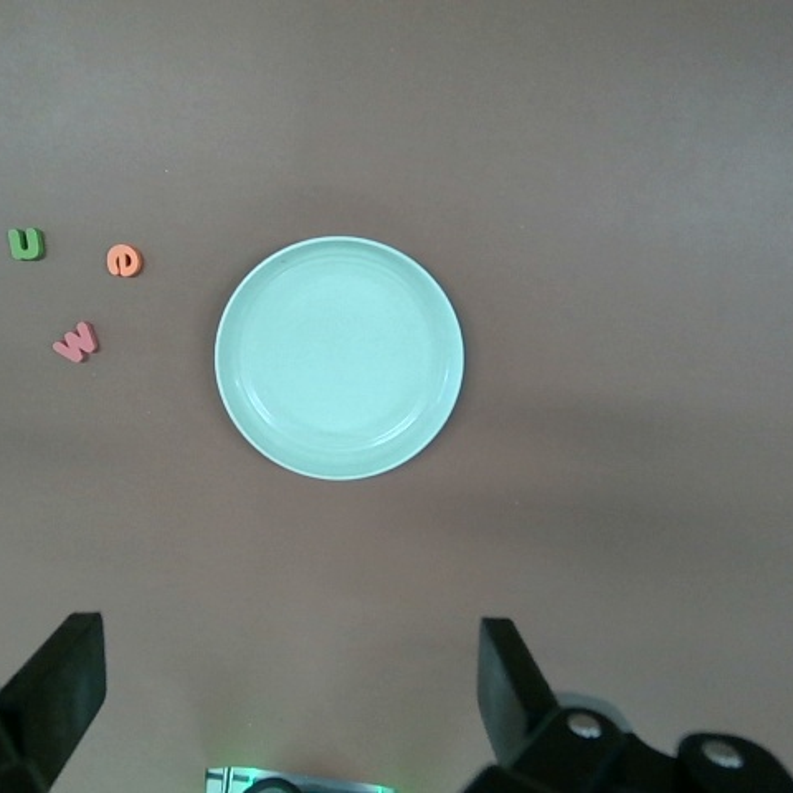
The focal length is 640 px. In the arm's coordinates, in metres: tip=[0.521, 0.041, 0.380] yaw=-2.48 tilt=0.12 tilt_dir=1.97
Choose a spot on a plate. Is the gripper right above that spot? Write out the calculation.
Plate: at (341, 342)
Where the gripper would land: (335, 364)
Gap right in the image: about 0.005 m
Gap up in the image: about 0.018 m
Image right, in the arm's axes = (cos(yaw), sin(yaw)) = (cos(-2.48), sin(-2.48)) = (-0.789, -0.614)
Image up, in the arm's axes = (-sin(yaw), cos(yaw)) = (0.614, -0.789)
Move = gap right * image right + gap up * image up = 0.005 * (-0.789, -0.614) + 0.018 * (0.614, -0.789) = (0.007, -0.017) m
New position = tip + move = (0.521, 0.041) + (0.007, -0.017) = (0.528, 0.024) m
Length of the move = sqrt(0.007^2 + (-0.017)^2) = 0.018 m
Lined up (within 0.02 m)? 0.018 < 0.02, so yes
